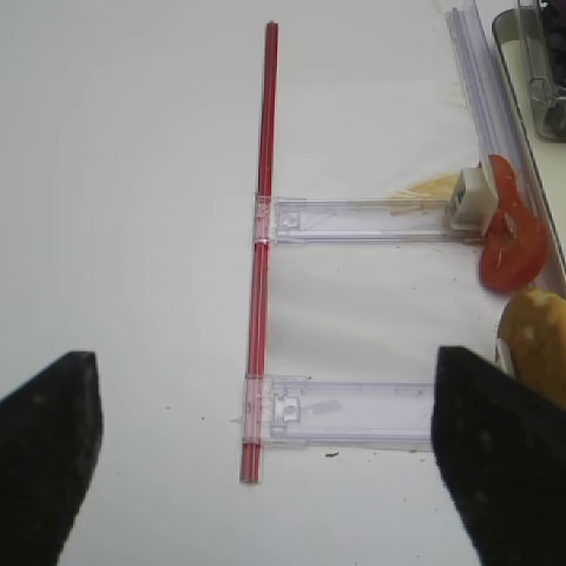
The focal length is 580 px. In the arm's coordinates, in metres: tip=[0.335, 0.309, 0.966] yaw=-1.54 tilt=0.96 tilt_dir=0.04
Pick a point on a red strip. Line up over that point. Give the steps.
Red strip: at (257, 318)
Where the gripper would land: (272, 539)
Error right in the picture ~ -0.006 m
Error up in the picture ~ 0.127 m
Picture right, in the arm's axes = (cos(yaw), sin(yaw)) = (cos(-1.54), sin(-1.54)) = (0.031, -1.000)
Picture up, in the arm's axes = (-sin(yaw), cos(yaw)) = (1.000, 0.031)
Move = error right * picture right + error up * picture up = -0.006 * (0.031, -1.000) + 0.127 * (1.000, 0.031) = (0.127, 0.010) m
New position = tip + move = (0.335, 0.309) + (0.127, 0.010) = (0.462, 0.319) m
Length of the move = sqrt(0.127**2 + 0.010**2) = 0.127 m
Already lined up (within 0.02 m)? 0.127 >= 0.02, so no
